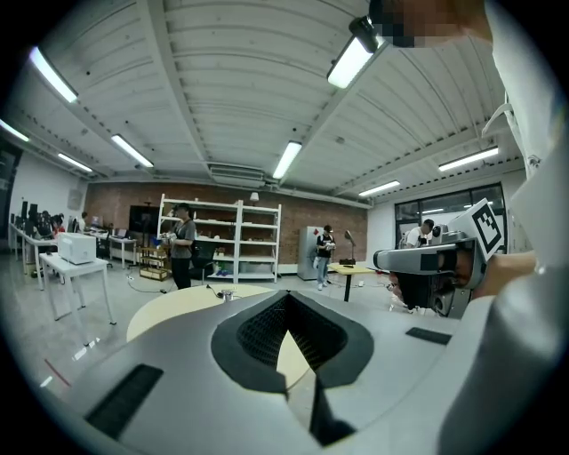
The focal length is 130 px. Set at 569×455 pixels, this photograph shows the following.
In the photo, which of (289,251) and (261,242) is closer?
(261,242)

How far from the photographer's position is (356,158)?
2.448 metres

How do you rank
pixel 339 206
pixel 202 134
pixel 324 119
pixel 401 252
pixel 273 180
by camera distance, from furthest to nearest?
pixel 339 206 → pixel 273 180 → pixel 202 134 → pixel 324 119 → pixel 401 252

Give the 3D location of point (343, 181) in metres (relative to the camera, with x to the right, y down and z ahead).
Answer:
(1.688, -1.292, 3.670)

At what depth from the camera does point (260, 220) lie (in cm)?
384.0

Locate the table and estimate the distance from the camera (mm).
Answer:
(178, 307), 575 mm

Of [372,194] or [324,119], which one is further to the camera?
[372,194]

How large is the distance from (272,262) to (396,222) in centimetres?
459.4

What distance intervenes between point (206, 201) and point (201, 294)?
3.274 metres

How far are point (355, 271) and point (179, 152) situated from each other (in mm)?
4156

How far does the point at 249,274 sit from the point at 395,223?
5148 mm

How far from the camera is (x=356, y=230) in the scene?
4864mm

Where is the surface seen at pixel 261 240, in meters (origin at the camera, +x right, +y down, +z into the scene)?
(-0.630, 0.386, 3.389)

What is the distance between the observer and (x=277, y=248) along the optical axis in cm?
328.1

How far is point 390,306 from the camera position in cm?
191.1

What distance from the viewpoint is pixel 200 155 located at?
2230 millimetres

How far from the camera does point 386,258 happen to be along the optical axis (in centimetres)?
13.9

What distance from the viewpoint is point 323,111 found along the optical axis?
4.688ft
